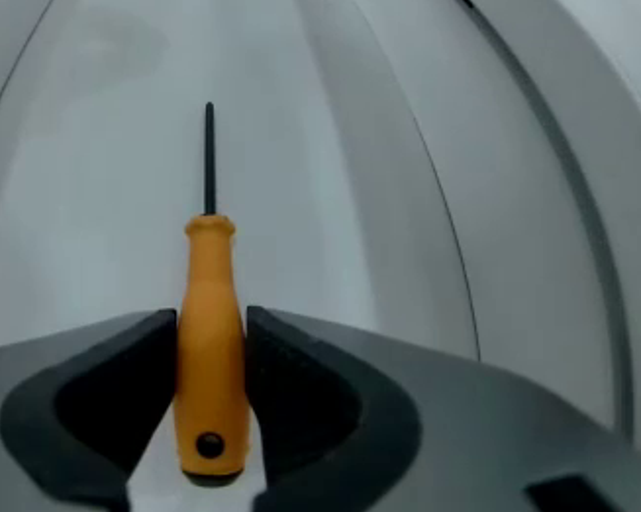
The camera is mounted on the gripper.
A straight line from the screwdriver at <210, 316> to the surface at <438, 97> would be 8.1 inches long.
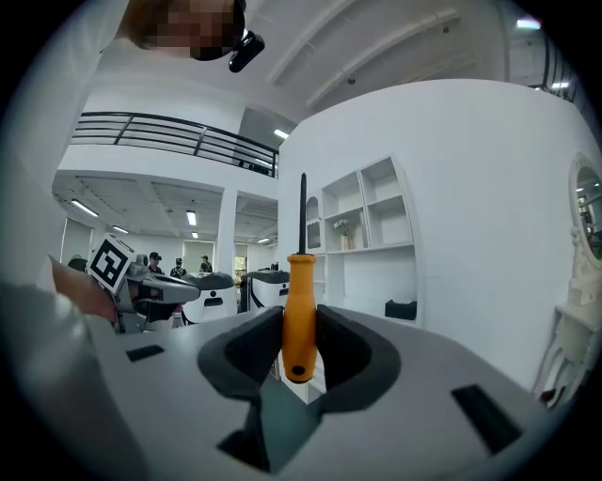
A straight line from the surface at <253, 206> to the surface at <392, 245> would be 114.3 inches long.
